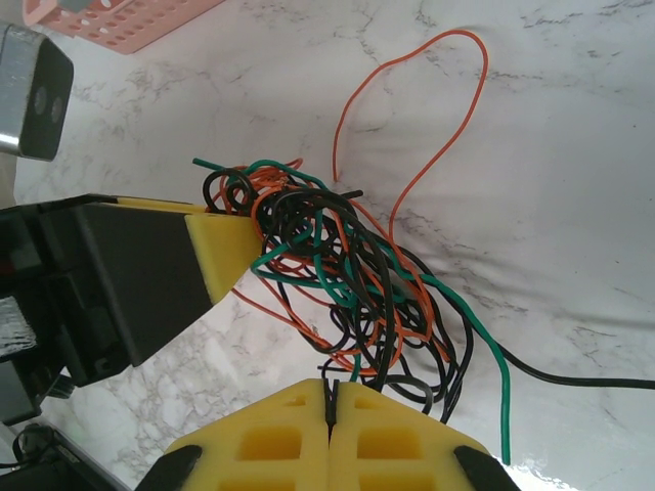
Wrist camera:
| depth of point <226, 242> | 0.15 m |
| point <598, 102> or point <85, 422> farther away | Point <85, 422> |
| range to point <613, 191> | 0.16 m |
